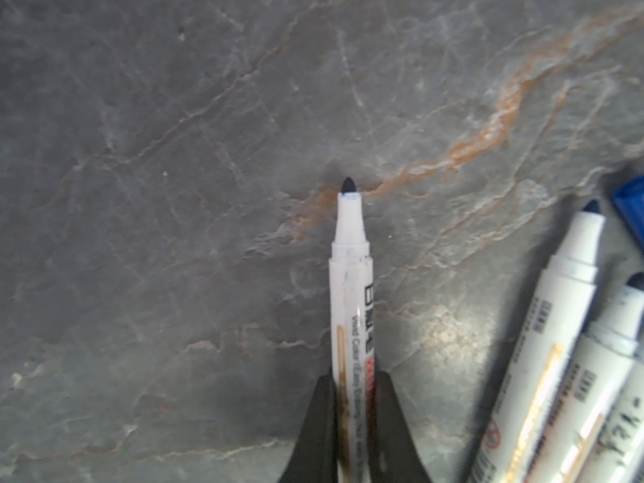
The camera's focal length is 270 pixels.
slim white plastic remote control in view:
no
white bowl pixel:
can't see any white bowl
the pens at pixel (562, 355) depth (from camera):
7.8 centimetres
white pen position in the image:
(350, 293)
